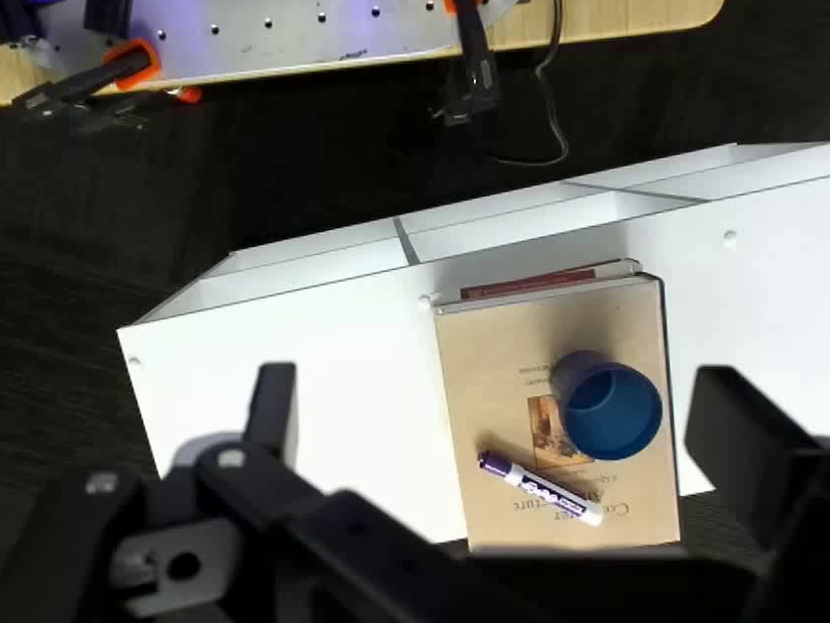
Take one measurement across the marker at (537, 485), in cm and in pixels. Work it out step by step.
Real size: about 12.3 cm
Edge pixels: (479, 456), (602, 519)
Apparent size = sqrt((602 - 479)^2 + (519 - 456)^2) = 138 px
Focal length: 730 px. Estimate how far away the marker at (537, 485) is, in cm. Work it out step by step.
Distance from the camera = focal length * real size / apparent size = 730 * 12.3 / 138 = 65.1 cm
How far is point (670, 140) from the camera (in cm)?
128.7
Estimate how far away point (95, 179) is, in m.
1.304
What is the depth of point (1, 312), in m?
1.363
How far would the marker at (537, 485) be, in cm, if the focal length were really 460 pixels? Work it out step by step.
Distance from the camera = focal length * real size / apparent size = 460 * 12.3 / 138 = 41.0 cm
